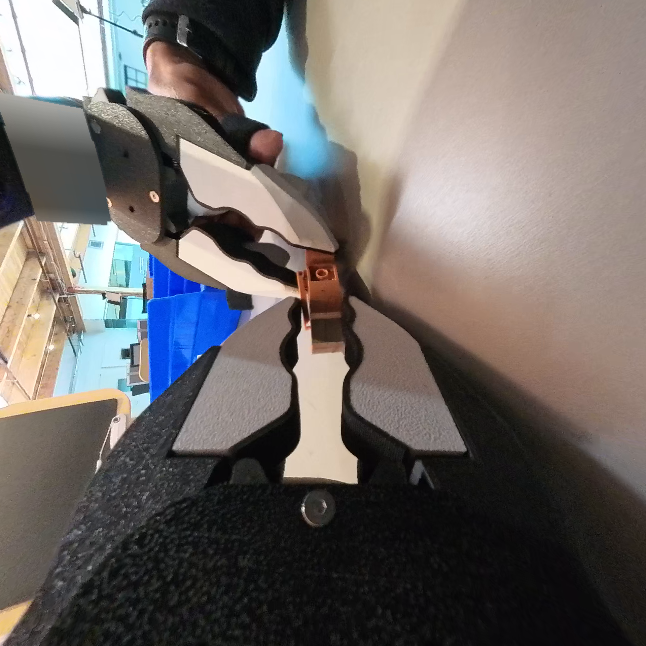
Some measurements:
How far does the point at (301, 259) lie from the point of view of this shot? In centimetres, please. 20.9cm
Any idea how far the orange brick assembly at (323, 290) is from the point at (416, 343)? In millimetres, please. 56mm
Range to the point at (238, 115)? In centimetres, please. 15.2cm
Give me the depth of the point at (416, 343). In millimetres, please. 96mm
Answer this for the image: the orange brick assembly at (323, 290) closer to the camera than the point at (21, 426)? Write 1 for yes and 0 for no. 1
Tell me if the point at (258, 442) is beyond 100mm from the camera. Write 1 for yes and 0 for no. 0
